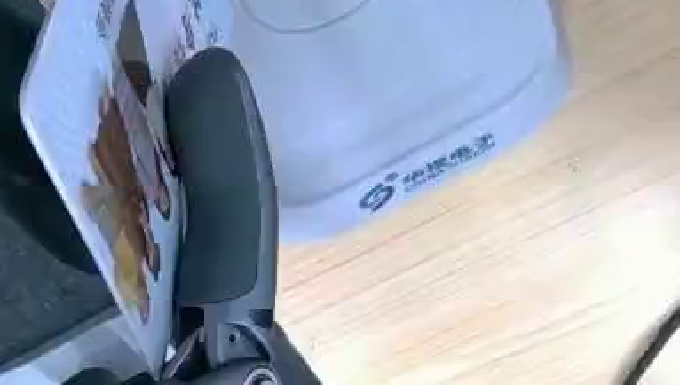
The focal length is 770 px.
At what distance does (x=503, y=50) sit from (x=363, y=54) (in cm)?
3.3

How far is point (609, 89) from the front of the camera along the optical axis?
0.24 metres

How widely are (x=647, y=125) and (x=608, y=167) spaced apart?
0.02 meters

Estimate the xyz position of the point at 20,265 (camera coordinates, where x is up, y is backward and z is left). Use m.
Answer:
(-0.110, -1.108, 0.488)

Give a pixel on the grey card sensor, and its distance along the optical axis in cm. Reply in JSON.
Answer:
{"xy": [371, 13], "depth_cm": 16.9}

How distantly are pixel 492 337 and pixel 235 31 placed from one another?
180 mm

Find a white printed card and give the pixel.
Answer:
(114, 84)

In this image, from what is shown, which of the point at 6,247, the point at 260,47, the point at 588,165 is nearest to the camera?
the point at 260,47

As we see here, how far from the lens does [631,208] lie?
0.27 m

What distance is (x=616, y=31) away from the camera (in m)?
0.23

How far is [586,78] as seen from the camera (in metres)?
0.24

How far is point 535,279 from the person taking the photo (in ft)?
0.93

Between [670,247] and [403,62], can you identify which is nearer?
[403,62]

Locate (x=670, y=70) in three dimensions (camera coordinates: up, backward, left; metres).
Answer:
(0.034, -0.243, -0.091)

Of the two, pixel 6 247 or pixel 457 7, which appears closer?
pixel 457 7

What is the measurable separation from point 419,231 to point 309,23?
105 mm

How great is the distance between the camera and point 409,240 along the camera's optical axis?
0.836ft

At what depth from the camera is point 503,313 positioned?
0.950 feet

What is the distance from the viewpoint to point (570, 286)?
291mm
